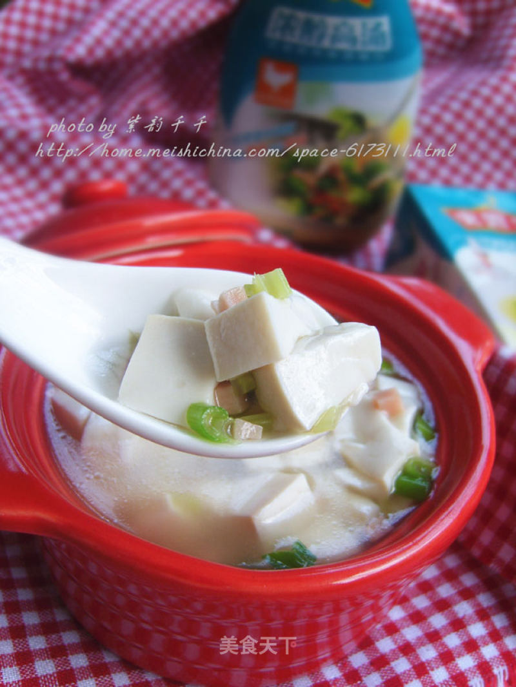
| estimated width of the tofu soup (centimeters) | 10 |
| the bowl handle located at x=451, y=318 vs the tofu soup nearer camera | tofu soup |
| real length of the tofu cube located at x=319, y=374 (centimeters) | 3 |
| camera depth of the chopped green onion located at x=290, y=557 (centimeters) | 27 |
